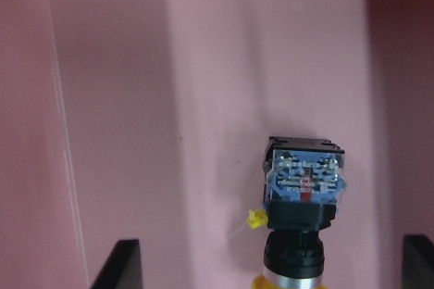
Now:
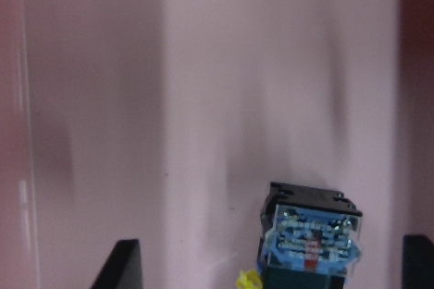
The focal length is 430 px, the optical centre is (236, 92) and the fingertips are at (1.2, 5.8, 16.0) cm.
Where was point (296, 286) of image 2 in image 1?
[295, 215]
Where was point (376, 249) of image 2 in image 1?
[362, 186]
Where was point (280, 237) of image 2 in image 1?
[278, 176]
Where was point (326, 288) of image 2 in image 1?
[320, 215]
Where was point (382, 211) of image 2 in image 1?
[365, 154]
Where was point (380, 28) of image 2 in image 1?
out of view
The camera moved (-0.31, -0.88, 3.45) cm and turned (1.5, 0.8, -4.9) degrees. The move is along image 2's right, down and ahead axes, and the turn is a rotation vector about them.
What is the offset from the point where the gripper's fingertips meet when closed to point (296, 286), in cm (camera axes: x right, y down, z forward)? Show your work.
In image 1: (295, 215)
Lens distortion: small
Without the rotation = (295, 215) rotated by (-1.5, -0.8, 4.9) degrees = (278, 231)
Disparity in y = 231 - 286 = -55 px
Pixels from centre = 231 - 92 = 139 px
Depth = (focal length × move down - pixels from centre × move ahead) / disparity = (430 × (-0.88) - 139 × 3.45) / (-55) = (-378.4 - 479.55) / (-55) = -857.95 / (-55) = 15.6 cm
Right of the camera = (x - centre x) × depth / focal length = (296 - 236) × 15.6 / 430 = 2.2 cm
Down from the camera = (y - centre y) × depth / focal length = (286 - 92) × 15.6 / 430 = 7.0 cm
Offset = (right, down, depth) - fingertips = (2.2, 7.0, 15.6) - (1.2, 5.8, 16.0) = (1.0, 1.2, -0.4) cm
Between the fingers? maybe
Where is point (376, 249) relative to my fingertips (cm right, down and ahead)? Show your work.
In image 1: (362, 186)
Lens distortion: small
Without the rotation = (362, 186) rotated by (-1.5, -0.8, 4.9) degrees = (347, 208)
Disparity in y = 208 - 249 = -41 px
Pixels from centre = 208 - 92 = 116 px
Depth = (focal length × move down - pixels from centre × move ahead) / disparity = (430 × (-0.88) - 116 × 3.45) / (-41) = (-378.4 - 400.2) / (-41) = -778.6 / (-41) = 19.0 cm
Right of the camera = (x - centre x) × depth / focal length = (376 - 236) × 19.0 / 430 = 6.2 cm
Down from the camera = (y - centre y) × depth / focal length = (249 - 92) × 19.0 / 430 = 6.9 cm
Offset = (right, down, depth) - fingertips = (6.2, 6.9, 19.0) - (1.2, 5.8, 16.0) = (5.0, 1.1, 3.0) cm
Between the fingers? no
